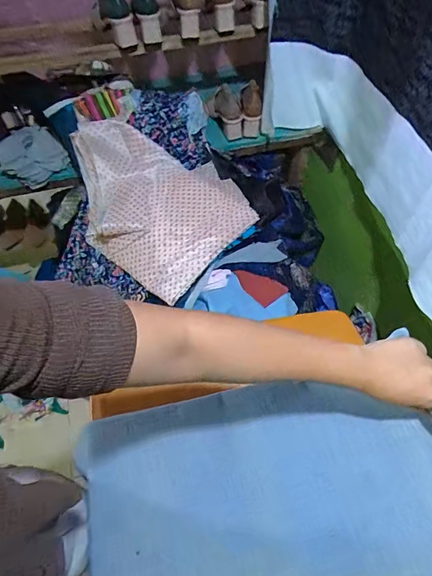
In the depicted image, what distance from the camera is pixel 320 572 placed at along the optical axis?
40.7 centimetres

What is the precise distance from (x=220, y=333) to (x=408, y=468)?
0.282m

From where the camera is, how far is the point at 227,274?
83.7 centimetres

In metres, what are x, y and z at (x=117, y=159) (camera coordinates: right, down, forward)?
(-0.255, -0.335, 0.964)

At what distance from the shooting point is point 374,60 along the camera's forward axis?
0.876 meters

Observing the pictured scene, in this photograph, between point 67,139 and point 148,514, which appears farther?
point 67,139

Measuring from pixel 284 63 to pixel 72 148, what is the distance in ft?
2.012

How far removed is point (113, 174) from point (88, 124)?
0.137 m

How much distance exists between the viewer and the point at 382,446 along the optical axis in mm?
438

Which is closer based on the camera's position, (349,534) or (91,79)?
(349,534)

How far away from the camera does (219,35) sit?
3.029 feet

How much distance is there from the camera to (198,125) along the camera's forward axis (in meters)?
0.997

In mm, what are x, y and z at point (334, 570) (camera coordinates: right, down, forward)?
(129, 307, 403)

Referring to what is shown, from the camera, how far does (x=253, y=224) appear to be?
2.953 feet

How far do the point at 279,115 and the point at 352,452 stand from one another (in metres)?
0.947

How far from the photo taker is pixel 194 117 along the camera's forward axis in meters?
0.982

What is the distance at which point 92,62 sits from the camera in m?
0.969

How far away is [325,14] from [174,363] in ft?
3.327

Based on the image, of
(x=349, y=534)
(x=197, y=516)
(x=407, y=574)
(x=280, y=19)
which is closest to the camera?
(x=407, y=574)

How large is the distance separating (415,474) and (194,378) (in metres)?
0.281

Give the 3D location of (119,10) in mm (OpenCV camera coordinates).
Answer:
(-261, -747, 1000)

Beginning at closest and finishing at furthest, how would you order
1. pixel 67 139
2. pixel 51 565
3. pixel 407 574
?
1. pixel 51 565
2. pixel 407 574
3. pixel 67 139

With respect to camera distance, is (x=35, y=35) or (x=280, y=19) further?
(x=35, y=35)
